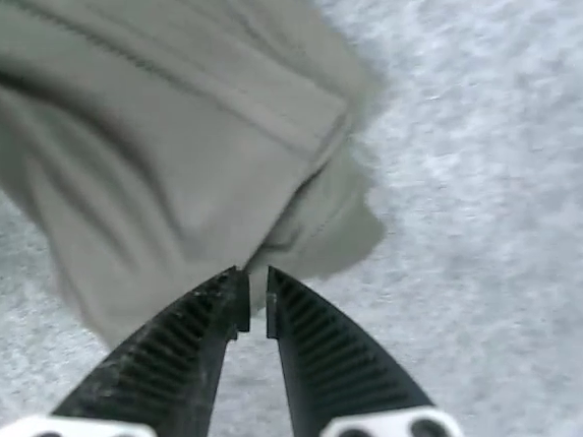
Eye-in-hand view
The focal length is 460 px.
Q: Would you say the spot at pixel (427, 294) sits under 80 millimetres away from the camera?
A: No
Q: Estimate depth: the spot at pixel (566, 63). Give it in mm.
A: 150 millimetres
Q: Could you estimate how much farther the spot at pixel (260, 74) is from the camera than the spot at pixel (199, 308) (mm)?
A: 24 millimetres
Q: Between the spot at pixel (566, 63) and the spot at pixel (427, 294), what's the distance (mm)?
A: 92 millimetres
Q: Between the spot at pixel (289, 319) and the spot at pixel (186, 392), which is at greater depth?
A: The spot at pixel (289, 319)
